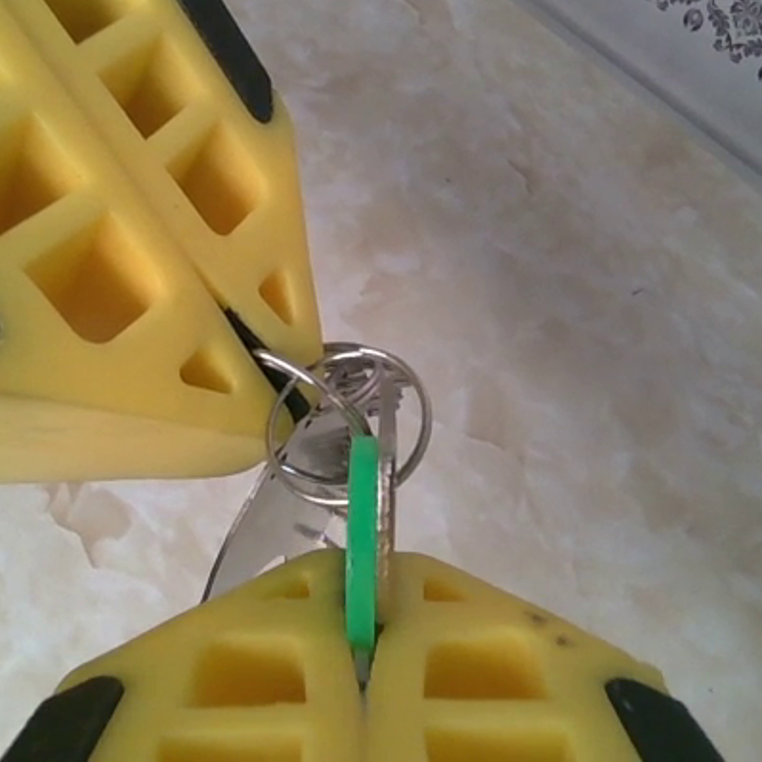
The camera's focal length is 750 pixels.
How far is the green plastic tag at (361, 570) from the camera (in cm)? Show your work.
Real size: about 2.0 cm
Opposite edges: (360, 652), (364, 436)
Size in the image = sqrt((364 - 360)^2 + (652 - 436)^2) = 216 px
Distance = focal length * real size / size in the image = 750 * 2.0 / 216 = 6.9 cm
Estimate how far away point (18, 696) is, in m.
0.302
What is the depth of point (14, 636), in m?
0.313
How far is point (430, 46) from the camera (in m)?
0.511
